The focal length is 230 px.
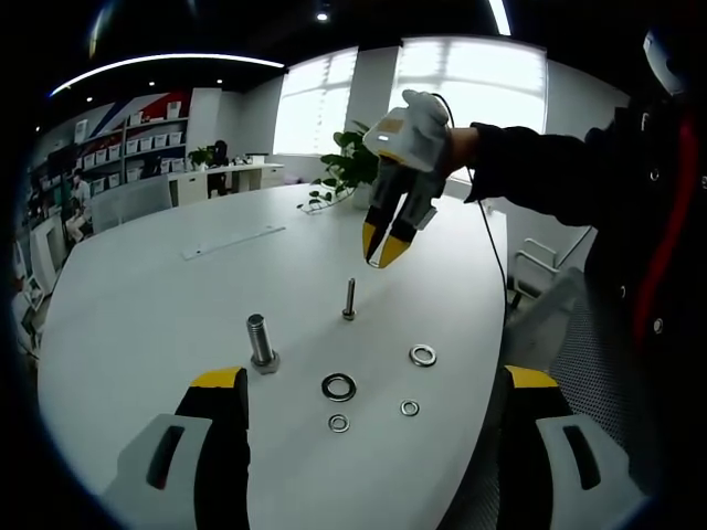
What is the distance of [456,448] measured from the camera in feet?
0.53

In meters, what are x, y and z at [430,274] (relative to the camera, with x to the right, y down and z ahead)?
(0.139, 0.010, 0.482)

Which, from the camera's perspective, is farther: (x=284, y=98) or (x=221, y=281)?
(x=284, y=98)

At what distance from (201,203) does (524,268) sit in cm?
170.2

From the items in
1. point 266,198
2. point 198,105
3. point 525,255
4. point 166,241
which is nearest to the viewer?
point 166,241

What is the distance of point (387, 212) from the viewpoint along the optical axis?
0.28 metres

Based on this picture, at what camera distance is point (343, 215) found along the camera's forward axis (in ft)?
2.65

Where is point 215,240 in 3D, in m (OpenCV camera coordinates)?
(-0.372, -0.074, 0.498)

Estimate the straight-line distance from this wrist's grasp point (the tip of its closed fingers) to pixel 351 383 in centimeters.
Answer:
12.9

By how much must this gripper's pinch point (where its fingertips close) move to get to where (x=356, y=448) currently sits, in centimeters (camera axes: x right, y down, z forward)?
(-1.1, 10.0, 4.6)

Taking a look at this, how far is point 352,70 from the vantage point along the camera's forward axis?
2389 millimetres

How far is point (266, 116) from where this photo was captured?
11.530ft

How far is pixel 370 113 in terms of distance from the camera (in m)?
2.44

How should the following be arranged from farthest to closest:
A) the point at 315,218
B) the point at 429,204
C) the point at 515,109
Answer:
the point at 515,109, the point at 315,218, the point at 429,204

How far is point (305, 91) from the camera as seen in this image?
291.3 centimetres

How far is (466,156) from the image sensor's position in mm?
241

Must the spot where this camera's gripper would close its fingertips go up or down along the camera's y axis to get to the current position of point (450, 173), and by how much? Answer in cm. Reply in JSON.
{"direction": "up", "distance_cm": 16.7}

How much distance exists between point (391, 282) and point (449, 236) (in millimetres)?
424

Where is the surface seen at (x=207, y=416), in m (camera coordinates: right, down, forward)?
(-0.056, 0.053, 0.057)

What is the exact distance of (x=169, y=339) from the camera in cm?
21.7

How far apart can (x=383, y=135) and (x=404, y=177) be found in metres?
0.08

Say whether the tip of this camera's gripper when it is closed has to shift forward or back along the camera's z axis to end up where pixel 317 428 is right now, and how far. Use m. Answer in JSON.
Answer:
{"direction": "forward", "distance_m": 0.059}

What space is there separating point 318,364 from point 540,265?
1275 millimetres

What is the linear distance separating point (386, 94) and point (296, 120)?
171.3 centimetres

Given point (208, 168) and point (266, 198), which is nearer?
point (266, 198)

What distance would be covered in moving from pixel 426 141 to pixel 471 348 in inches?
10.64

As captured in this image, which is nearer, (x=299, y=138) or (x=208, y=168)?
(x=208, y=168)
